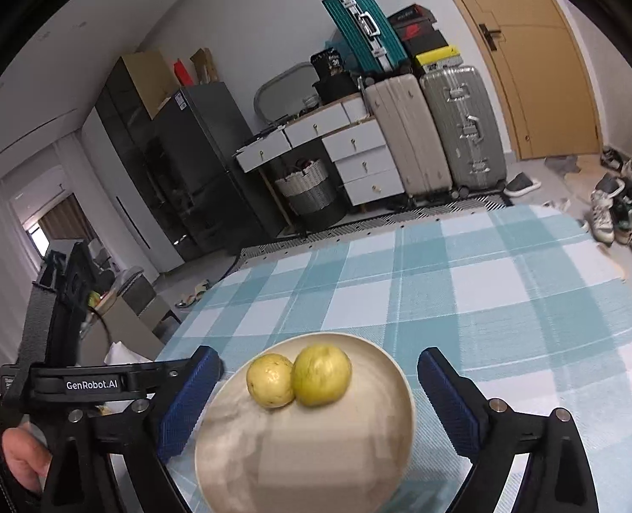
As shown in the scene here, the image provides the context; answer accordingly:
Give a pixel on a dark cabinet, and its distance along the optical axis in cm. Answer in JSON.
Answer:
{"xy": [179, 156], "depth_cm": 197.3}

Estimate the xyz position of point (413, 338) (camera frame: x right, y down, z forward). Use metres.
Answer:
(0.091, 0.075, 0.224)

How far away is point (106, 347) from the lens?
0.863 m

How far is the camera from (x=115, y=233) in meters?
2.730

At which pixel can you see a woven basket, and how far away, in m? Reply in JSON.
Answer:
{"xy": [309, 186], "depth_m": 1.865}

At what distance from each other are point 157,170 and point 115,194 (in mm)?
1012

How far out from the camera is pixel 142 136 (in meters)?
2.070

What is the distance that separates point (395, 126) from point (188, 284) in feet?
7.215

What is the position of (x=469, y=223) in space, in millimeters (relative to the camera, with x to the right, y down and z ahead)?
(222, -52, 333)

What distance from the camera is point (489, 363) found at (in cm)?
16.3

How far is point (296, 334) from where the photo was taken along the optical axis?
307mm

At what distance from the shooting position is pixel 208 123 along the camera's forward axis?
5.701 ft

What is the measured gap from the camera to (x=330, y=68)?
4.666 feet

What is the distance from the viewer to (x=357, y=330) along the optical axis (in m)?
0.267

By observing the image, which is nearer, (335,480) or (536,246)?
(335,480)

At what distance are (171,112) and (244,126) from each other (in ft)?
2.215

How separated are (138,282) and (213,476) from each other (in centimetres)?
168.3

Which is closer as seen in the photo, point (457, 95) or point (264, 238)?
point (457, 95)

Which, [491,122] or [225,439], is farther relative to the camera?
[491,122]

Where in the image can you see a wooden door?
(533,67)
